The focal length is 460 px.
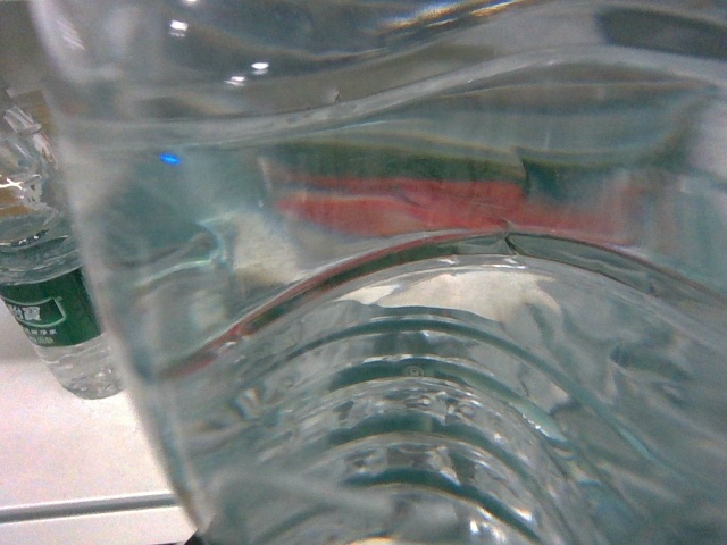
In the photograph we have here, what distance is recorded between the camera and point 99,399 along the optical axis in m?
0.340

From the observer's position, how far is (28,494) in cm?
28.3

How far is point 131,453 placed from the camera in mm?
304

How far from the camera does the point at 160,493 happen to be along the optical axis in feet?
0.920

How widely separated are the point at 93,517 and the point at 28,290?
0.471 feet

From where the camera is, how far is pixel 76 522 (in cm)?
27.5

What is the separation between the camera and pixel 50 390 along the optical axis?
350 mm

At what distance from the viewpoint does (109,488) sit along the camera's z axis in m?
0.284

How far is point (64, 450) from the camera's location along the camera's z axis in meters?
0.307

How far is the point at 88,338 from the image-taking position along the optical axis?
0.305 metres

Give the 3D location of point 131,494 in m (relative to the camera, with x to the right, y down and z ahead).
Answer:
(-0.148, 0.133, 0.280)

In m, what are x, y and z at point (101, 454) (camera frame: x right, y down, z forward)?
(-0.180, 0.117, 0.303)

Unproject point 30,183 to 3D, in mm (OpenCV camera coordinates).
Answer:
(-187, -54, 248)
